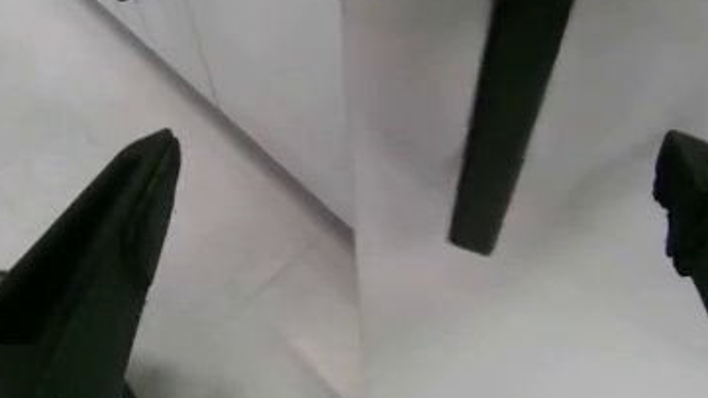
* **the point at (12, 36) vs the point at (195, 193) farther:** The point at (12, 36)
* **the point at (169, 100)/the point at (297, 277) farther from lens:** The point at (169, 100)
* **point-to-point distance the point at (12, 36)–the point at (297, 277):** 643mm
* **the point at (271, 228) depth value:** 812mm
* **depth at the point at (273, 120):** 668mm
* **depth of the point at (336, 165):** 618mm
